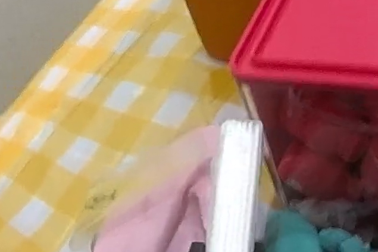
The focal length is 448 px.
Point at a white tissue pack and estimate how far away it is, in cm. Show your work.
Location: (234, 199)
Endpoints: (206, 237), (255, 240)
Size in the image = sqrt((255 - 206)^2 + (240 - 237)^2) = 49 px
Physical size: about 1.3 cm
Distance = focal length * physical size / size in the image = 448 * 1.3 / 49 = 11.9 cm
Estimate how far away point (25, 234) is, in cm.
29.6
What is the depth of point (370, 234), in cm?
21.6
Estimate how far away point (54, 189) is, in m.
0.317
